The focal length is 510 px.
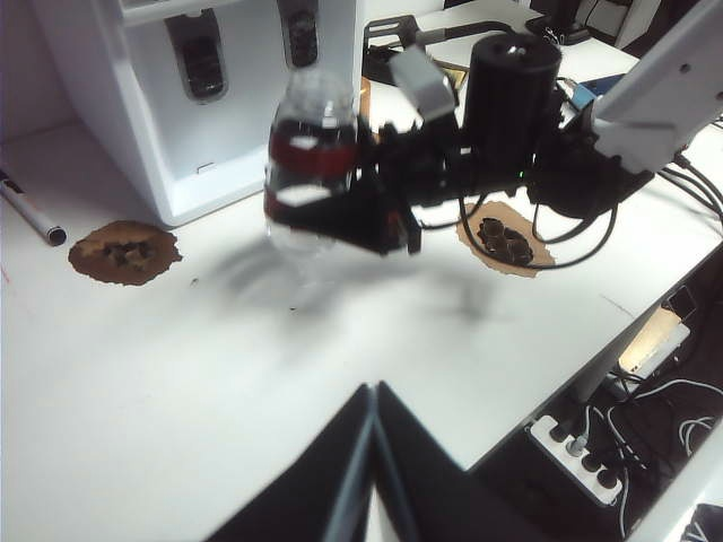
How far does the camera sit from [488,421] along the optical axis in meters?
0.421

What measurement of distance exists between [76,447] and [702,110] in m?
0.512

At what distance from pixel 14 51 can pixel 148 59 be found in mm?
258

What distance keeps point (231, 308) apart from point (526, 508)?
3.402 feet

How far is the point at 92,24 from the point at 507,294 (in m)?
0.424

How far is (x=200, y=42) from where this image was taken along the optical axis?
428 mm

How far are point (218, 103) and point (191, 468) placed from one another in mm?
346

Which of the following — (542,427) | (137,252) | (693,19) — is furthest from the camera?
(542,427)

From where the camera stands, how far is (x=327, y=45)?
53.7 centimetres

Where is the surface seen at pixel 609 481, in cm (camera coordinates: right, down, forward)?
(57.5, 50.4, 124.4)

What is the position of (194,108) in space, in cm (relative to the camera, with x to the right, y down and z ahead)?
(-17.4, -16.2, 50.7)

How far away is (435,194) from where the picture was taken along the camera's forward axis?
37.4cm

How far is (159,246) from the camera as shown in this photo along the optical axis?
1.701 ft

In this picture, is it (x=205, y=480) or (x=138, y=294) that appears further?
(x=138, y=294)

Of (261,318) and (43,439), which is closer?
(43,439)

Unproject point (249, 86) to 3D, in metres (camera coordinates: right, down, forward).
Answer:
(-0.126, -0.192, 0.529)

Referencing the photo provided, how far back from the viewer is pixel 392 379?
0.437 meters

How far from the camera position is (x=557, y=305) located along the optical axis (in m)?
0.506

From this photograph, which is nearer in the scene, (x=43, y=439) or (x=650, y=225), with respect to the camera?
(x=43, y=439)

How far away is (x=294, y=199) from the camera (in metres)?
0.354

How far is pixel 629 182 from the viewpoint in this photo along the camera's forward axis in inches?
15.71

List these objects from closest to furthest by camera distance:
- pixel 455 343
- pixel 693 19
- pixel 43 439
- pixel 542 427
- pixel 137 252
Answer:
pixel 693 19 < pixel 43 439 < pixel 455 343 < pixel 137 252 < pixel 542 427

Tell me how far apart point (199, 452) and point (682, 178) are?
0.632 metres
